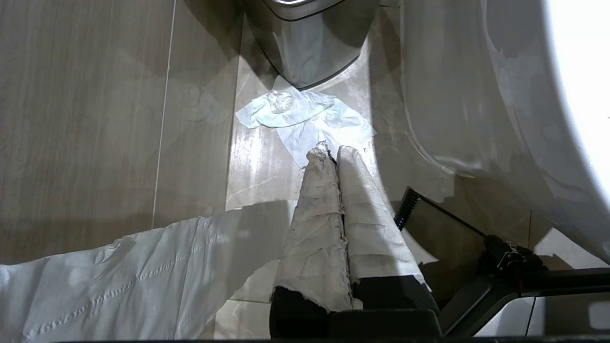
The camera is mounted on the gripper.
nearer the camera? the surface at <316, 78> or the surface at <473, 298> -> The surface at <473, 298>
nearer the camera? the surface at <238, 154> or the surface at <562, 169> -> The surface at <562, 169>
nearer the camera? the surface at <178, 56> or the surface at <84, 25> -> The surface at <84, 25>
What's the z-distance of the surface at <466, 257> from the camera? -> 59.0 cm
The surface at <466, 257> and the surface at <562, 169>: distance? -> 43.0 cm
